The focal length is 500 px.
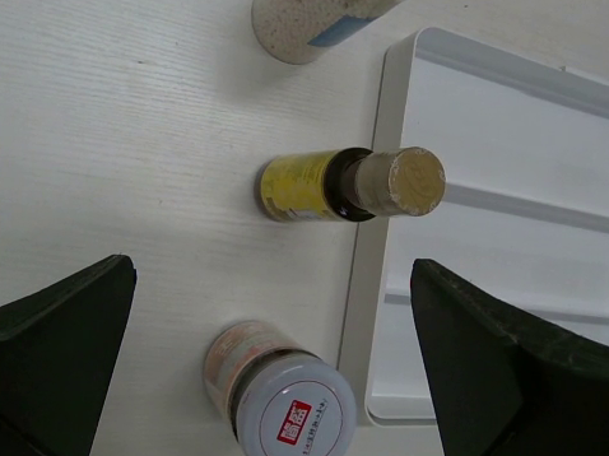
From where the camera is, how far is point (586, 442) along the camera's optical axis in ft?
0.204

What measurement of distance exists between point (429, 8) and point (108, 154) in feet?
0.852

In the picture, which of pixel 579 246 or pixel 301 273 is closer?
pixel 301 273

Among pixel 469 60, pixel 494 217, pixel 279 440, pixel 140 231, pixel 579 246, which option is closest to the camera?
pixel 279 440

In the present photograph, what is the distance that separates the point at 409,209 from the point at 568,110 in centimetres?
31.0

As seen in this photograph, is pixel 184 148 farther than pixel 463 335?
Yes

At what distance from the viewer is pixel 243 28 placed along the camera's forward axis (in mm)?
322

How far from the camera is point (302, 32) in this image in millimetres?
285

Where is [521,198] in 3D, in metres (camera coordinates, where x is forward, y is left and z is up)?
(0.390, -0.167, 0.023)

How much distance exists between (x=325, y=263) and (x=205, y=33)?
172 millimetres

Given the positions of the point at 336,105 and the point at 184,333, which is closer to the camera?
the point at 184,333

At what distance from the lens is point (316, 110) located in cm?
34.4

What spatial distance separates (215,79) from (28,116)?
0.369 feet

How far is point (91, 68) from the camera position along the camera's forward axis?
11.29 inches

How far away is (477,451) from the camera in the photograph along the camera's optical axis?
0.322 ft

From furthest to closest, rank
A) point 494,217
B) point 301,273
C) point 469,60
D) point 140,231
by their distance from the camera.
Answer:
point 494,217 → point 469,60 → point 301,273 → point 140,231

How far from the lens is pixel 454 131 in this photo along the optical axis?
385 millimetres

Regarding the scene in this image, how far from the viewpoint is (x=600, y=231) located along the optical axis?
448mm

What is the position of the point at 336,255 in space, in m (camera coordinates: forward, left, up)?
(0.355, -0.023, -0.019)

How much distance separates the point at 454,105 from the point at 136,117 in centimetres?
23.4

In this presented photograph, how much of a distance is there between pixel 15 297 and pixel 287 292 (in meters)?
0.165

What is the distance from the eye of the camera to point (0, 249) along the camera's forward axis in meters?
0.273

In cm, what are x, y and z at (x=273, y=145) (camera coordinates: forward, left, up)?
(33.3, 2.1, 5.5)
